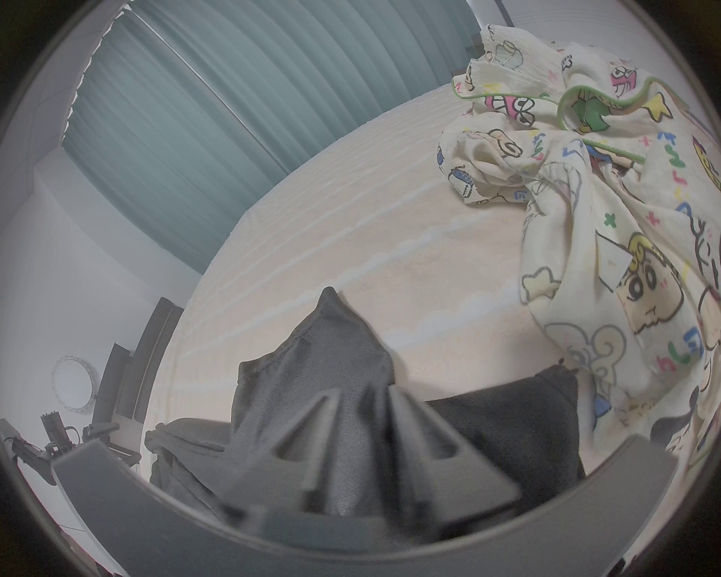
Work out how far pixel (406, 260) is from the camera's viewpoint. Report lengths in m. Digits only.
0.155

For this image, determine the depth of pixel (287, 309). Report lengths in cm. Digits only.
20.5

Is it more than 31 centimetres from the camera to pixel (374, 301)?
No

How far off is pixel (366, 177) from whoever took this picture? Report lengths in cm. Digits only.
29.9

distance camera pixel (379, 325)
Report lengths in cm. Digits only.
13.5

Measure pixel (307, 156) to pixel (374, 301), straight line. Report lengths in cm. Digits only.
144.2

